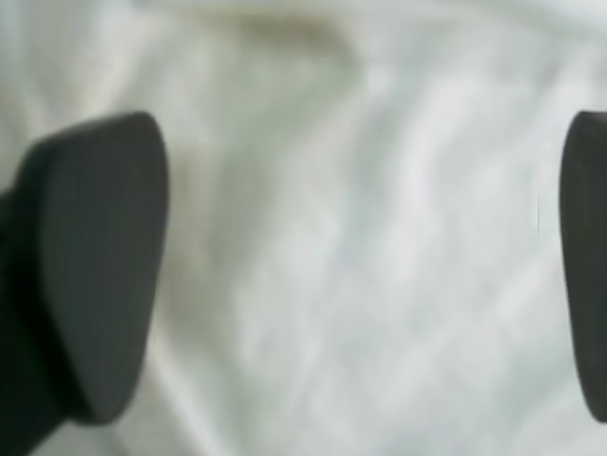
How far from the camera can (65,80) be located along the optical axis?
0.490 ft

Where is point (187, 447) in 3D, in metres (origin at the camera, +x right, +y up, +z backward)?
(-0.023, -0.045, -0.155)

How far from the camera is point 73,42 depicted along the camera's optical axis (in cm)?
14.9

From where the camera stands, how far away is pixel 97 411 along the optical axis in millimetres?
94

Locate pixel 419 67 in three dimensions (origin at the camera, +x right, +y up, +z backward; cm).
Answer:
(2.6, 3.5, -15.5)

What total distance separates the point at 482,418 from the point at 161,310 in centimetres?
7.5

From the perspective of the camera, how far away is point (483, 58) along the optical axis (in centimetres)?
15.6

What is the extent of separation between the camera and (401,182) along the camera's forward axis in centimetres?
15.7

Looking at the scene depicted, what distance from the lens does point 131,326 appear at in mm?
104

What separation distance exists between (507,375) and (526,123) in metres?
0.06

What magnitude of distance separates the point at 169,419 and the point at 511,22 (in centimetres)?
11.2

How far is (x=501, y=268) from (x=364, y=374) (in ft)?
0.13

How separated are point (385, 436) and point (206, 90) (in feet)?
0.28

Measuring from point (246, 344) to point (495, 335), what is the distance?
0.06 m

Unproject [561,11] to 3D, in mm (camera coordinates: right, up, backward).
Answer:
(58, 49, -156)

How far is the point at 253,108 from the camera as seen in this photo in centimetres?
15.3

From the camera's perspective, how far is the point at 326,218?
15.5 centimetres

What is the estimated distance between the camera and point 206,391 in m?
0.15
